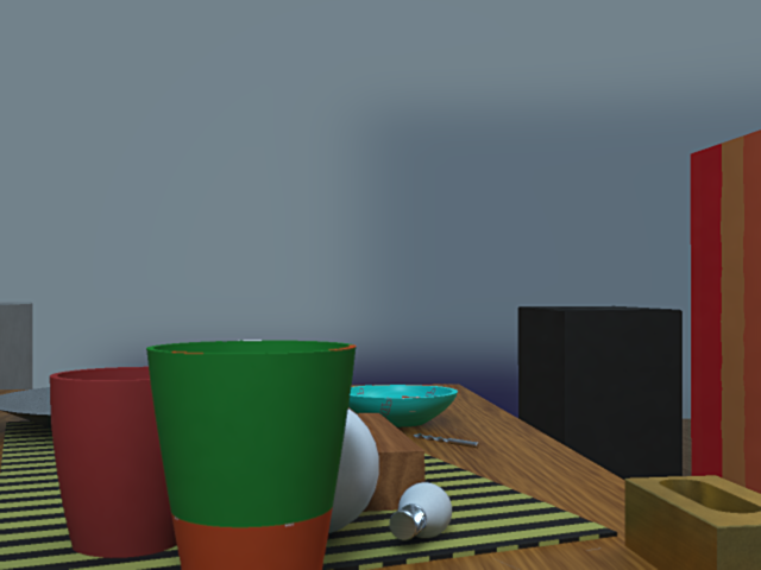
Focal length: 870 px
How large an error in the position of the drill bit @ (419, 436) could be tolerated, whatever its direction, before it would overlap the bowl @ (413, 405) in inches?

1.0 in

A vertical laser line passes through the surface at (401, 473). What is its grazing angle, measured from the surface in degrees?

0°

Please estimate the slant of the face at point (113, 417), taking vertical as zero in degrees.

3°

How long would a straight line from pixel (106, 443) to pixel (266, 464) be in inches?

4.0 in

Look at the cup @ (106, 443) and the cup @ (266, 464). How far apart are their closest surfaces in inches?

0.7 in

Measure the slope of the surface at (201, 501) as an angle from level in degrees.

81°

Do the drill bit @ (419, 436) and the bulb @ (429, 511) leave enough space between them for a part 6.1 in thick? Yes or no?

yes

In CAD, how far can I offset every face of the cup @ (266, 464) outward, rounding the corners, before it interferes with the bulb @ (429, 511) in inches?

1.7 in

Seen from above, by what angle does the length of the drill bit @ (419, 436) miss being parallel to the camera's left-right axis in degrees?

44°

